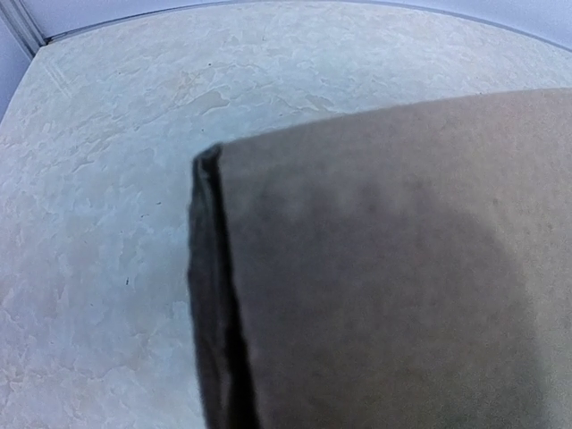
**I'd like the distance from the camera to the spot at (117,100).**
30.7 centimetres.

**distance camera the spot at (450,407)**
16.6 centimetres.

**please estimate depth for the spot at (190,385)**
20.9 centimetres.

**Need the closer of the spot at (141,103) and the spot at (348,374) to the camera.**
The spot at (348,374).

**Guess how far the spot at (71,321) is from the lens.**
22.2 centimetres.

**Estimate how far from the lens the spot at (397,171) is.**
24.9 centimetres.

